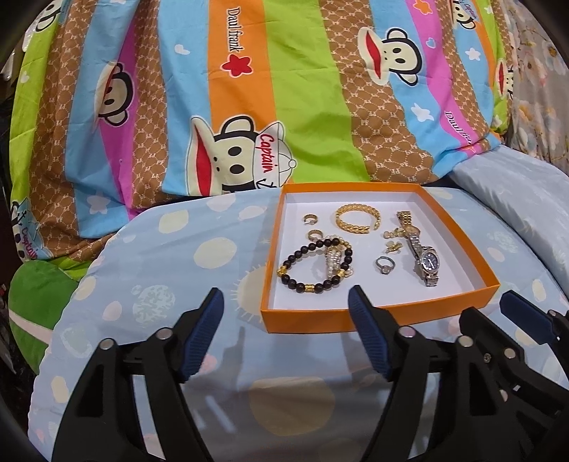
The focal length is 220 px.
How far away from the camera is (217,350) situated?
0.142 meters

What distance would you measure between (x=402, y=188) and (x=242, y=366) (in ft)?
0.992

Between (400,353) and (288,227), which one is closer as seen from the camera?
(400,353)

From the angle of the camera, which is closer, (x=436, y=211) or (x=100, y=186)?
(x=436, y=211)

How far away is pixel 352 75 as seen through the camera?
381mm

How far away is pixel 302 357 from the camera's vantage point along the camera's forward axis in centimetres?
13.5

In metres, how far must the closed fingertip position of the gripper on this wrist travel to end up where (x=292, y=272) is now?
0.074

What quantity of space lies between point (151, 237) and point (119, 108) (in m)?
0.416

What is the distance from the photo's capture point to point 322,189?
0.301 m

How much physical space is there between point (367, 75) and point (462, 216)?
373 mm

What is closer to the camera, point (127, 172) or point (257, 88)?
point (257, 88)

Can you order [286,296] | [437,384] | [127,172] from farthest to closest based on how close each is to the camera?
[127,172], [286,296], [437,384]

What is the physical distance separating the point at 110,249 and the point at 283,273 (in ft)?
0.894

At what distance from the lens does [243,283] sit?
0.198m

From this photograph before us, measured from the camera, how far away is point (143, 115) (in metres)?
0.403

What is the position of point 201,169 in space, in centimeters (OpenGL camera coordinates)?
(-15.9, 11.8, -39.2)

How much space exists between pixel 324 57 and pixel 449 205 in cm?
40.4

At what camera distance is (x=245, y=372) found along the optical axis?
12.8 centimetres

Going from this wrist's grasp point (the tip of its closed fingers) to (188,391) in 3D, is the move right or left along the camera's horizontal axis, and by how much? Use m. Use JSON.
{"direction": "left", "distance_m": 0.067}

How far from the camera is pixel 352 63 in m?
0.370

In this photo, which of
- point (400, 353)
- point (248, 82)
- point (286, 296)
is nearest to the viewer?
point (400, 353)

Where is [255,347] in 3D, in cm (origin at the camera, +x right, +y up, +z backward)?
(-2.1, -8.6, -14.4)

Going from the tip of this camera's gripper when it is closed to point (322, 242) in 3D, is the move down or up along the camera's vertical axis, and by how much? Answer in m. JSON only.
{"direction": "up", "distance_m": 0.023}

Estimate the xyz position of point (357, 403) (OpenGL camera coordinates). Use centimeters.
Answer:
(4.6, -10.9, -10.1)

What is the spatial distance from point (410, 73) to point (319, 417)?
26.20 inches

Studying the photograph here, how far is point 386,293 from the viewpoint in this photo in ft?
0.561

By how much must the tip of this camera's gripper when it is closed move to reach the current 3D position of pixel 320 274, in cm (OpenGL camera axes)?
(3.4, -0.6, -6.8)
